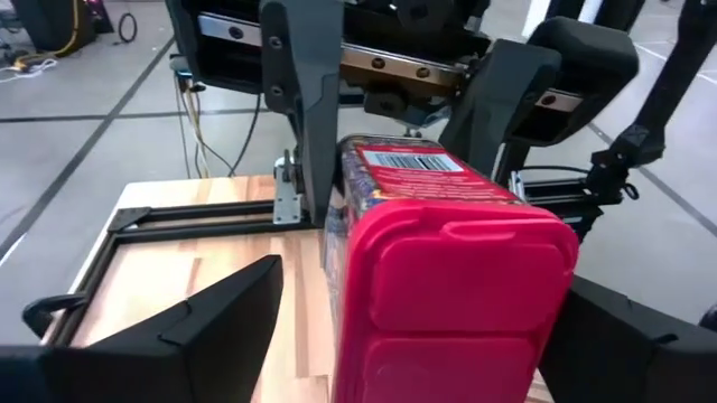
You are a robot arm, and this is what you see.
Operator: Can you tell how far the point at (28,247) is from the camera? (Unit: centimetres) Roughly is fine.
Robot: Close to 176cm.
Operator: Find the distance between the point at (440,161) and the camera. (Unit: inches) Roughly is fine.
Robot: About 4in from the camera.
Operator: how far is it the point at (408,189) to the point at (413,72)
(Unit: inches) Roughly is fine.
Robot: roughly 4in
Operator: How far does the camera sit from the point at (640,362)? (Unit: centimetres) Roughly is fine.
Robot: 6cm.
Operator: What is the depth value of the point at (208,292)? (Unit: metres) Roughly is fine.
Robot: Looks like 0.08m.
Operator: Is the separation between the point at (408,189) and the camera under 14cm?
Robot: Yep
